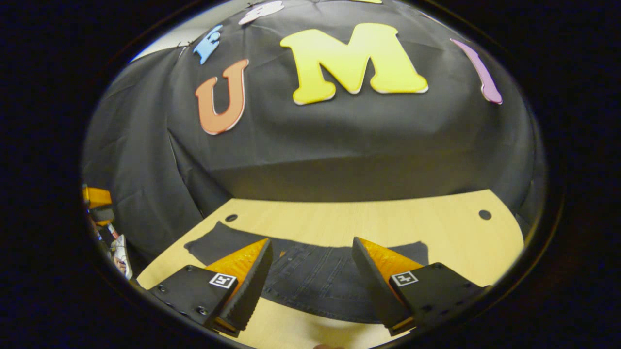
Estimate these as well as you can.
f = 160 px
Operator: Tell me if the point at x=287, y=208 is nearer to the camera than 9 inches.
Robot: no
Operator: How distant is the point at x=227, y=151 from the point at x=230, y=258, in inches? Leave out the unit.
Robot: 22
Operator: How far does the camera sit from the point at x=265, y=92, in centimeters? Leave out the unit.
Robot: 42
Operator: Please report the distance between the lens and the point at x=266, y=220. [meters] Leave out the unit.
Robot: 0.54
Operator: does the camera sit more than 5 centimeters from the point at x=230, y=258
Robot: yes
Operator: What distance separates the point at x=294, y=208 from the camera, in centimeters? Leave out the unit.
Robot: 59
